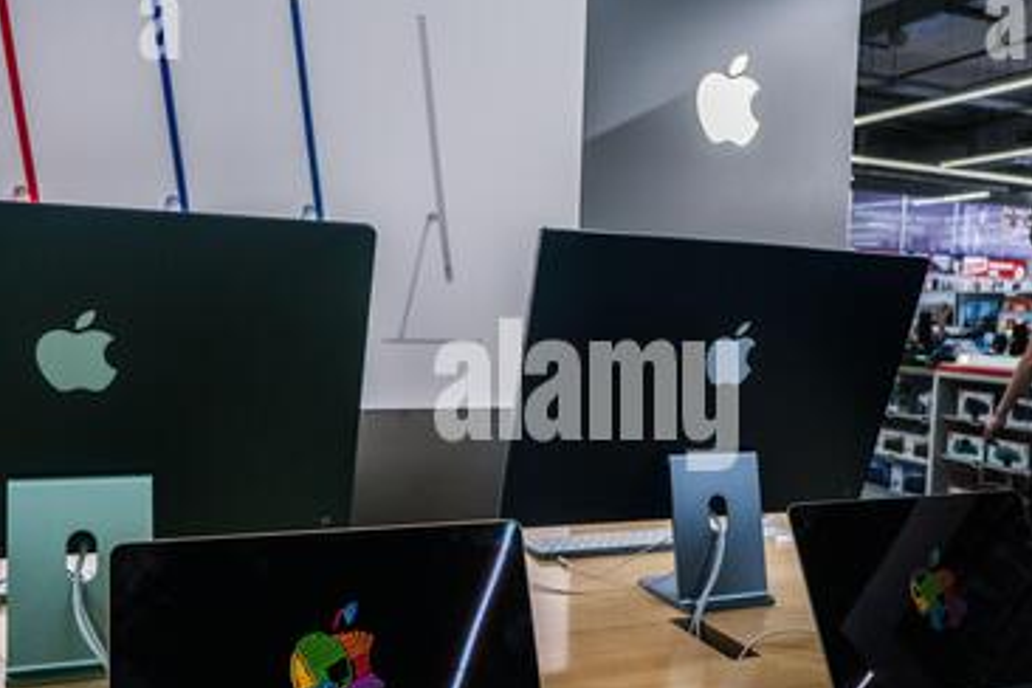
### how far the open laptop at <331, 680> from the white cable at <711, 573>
490 mm

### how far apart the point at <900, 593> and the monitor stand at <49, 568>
725 mm

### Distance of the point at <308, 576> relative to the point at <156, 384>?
266 mm

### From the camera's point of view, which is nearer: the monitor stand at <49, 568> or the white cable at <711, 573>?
the monitor stand

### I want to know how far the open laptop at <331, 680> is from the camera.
981 mm

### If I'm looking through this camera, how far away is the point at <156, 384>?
1145 mm

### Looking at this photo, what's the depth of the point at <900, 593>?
1152 mm

